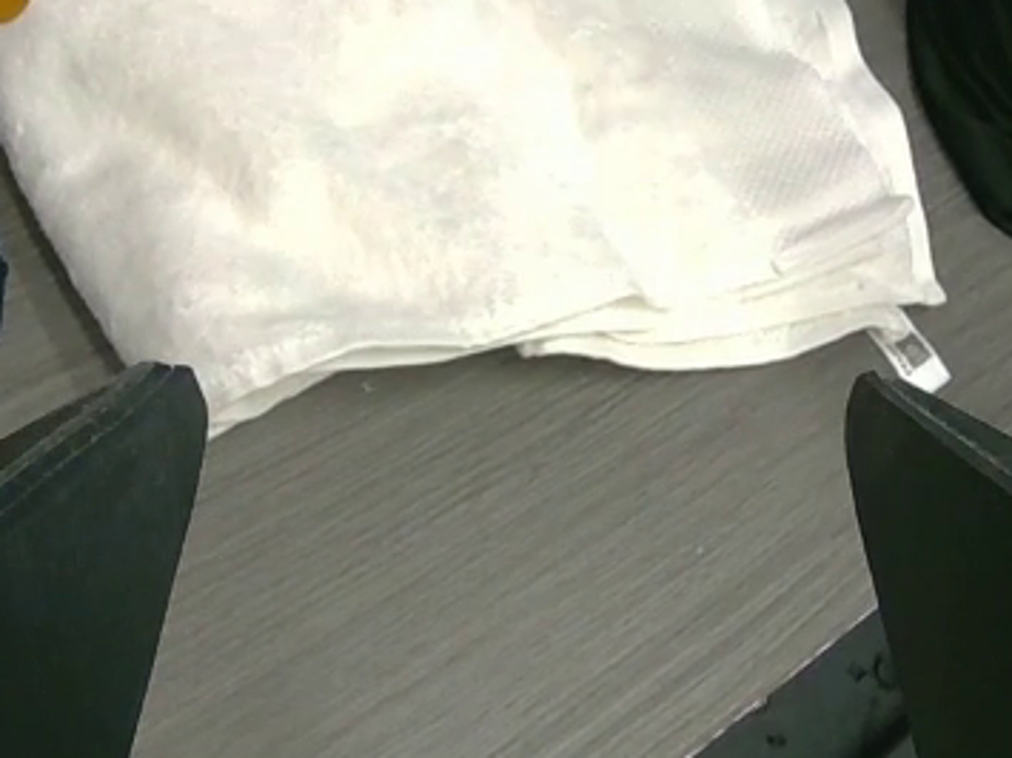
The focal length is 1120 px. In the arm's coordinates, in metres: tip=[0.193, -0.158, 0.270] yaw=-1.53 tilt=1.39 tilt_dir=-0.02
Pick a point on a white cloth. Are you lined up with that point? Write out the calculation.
White cloth: pixel (309, 158)
Where the gripper would land if it went straight down: (279, 679)
Offset right in the image ≈ -0.015 m (as if seen from straight overhead; perspective puts the point's pixel right of the landing spot)
Offset up in the image ≈ 0.172 m
Image right, in the arm's axes = (cos(yaw), sin(yaw)) = (cos(-1.53), sin(-1.53)) = (0.041, -0.999)
Image up, in the arm's axes = (-sin(yaw), cos(yaw)) = (0.999, 0.041)
Move = offset right × image right + offset up × image up = -0.015 × (0.041, -0.999) + 0.172 × (0.999, 0.041) = (0.171, 0.022) m
New position = tip + move = (0.193, -0.158) + (0.171, 0.022) = (0.364, -0.136) m
Length of the move = √(0.171² + 0.022²) = 0.172 m
Lined up (within 0.02 m)? 0.172 ≥ 0.02, so no
